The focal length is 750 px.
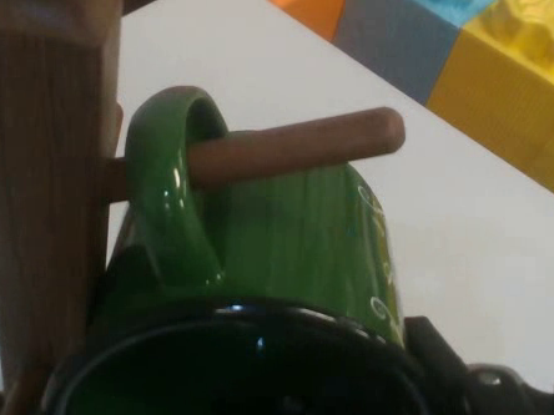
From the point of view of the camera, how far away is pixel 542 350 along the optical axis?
490mm

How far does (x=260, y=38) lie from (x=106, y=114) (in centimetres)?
56.2

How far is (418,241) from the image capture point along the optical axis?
0.532 meters

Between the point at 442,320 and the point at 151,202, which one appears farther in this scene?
the point at 442,320

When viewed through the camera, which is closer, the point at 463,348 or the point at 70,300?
the point at 70,300

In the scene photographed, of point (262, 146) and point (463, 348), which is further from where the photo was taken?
point (463, 348)

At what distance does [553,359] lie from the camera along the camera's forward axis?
1.598 ft

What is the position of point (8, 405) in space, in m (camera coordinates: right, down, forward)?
(-0.067, 0.050, 0.188)

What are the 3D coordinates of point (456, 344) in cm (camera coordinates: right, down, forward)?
(11.3, 8.7, 47.9)

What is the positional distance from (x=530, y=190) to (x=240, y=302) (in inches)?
19.86

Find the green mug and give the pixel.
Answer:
[278, 299]

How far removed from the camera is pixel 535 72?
95.3 centimetres

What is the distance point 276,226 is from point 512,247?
42.3cm

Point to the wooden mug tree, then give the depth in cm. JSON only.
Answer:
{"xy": [35, 176], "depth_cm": 14.1}

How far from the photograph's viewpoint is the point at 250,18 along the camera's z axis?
2.303 feet

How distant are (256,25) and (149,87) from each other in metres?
0.137

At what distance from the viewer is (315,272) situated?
0.488ft

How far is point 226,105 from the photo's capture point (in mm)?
616

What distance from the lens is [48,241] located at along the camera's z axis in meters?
0.157
